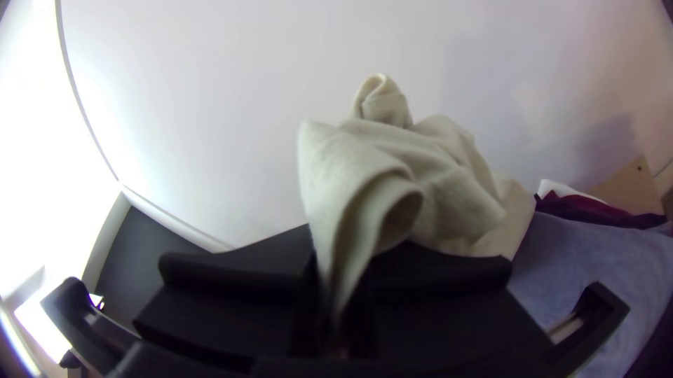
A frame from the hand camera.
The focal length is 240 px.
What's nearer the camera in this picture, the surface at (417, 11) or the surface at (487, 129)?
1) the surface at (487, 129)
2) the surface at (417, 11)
2
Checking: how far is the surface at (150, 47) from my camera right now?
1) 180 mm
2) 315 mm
2
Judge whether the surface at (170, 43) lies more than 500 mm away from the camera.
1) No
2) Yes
1
